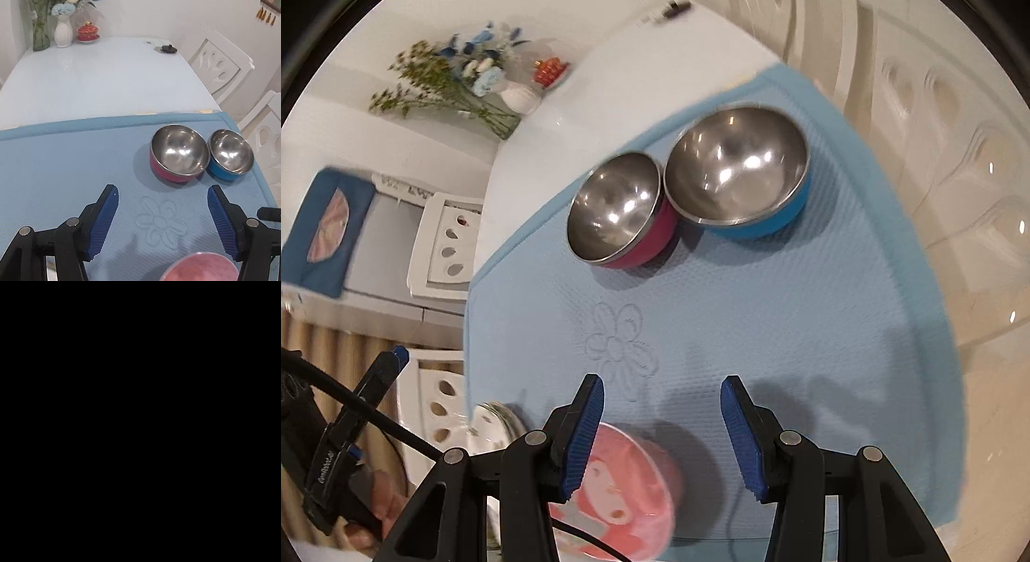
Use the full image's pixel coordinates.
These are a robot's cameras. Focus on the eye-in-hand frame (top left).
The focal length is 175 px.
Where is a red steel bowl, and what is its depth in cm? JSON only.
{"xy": [177, 153], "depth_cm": 36.5}
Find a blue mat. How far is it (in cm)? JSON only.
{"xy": [50, 174], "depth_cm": 29.0}
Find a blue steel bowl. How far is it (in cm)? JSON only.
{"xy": [231, 155], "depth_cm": 38.8}
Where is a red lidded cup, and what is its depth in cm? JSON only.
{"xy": [88, 31], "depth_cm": 62.2}
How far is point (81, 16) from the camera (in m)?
0.619
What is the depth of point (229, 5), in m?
0.731
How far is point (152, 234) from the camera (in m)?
0.276
